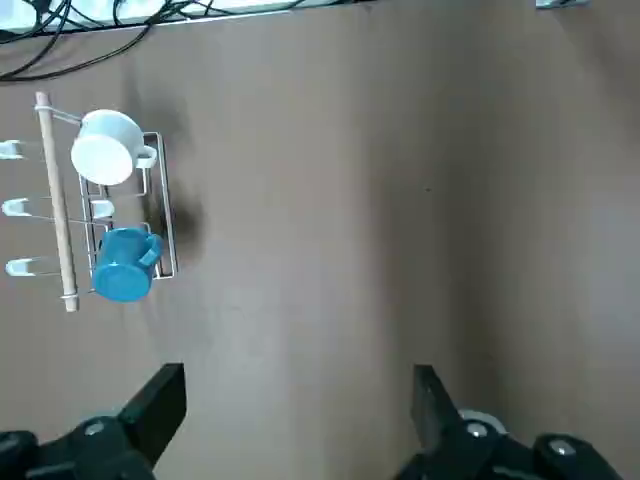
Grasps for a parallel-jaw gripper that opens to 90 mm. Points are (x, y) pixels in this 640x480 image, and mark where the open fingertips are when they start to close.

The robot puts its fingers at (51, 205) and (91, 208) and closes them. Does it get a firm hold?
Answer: Yes

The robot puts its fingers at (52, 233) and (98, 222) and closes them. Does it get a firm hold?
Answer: Yes

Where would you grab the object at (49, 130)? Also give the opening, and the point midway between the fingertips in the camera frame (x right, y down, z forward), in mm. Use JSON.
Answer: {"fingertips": [[51, 217], [95, 217]], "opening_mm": 54, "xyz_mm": [-306, -34, 475]}

